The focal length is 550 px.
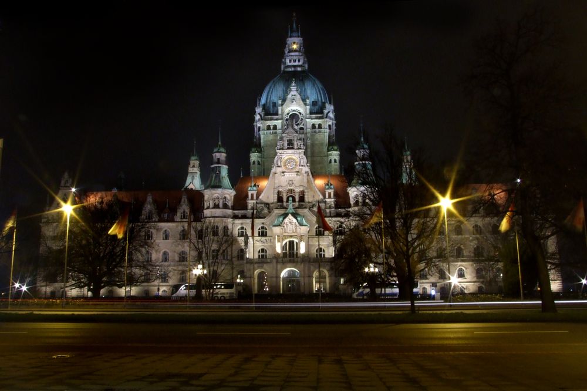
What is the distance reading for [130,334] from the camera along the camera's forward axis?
1980 centimetres

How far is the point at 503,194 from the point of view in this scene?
35.6 m

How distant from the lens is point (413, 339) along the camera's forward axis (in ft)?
60.0

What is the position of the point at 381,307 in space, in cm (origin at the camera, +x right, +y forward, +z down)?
(673, 4219, 858)

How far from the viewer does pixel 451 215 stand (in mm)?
70062

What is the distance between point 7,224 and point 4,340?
44761mm

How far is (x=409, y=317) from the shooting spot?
25.7 metres

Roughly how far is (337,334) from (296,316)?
7296 millimetres

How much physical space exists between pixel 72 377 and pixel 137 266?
67209 millimetres

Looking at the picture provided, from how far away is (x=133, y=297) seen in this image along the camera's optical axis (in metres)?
74.3

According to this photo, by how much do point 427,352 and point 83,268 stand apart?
62.5 m

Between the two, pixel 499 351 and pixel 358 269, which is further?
pixel 358 269

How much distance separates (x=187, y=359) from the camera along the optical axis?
13812mm

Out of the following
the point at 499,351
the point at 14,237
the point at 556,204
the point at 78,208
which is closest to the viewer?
the point at 499,351

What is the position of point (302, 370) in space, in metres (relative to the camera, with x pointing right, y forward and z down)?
(0.20, 12.20, 3.87)

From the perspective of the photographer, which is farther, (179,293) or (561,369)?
(179,293)

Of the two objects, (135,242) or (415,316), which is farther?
(135,242)

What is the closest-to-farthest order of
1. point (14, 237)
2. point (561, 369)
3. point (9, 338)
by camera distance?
point (561, 369)
point (9, 338)
point (14, 237)

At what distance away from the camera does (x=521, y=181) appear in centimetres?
2848

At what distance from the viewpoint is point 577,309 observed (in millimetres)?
35469

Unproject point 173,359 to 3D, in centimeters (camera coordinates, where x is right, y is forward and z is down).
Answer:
(-302, 1383, 411)

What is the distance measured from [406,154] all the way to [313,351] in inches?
1664

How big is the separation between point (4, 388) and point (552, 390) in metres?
9.91
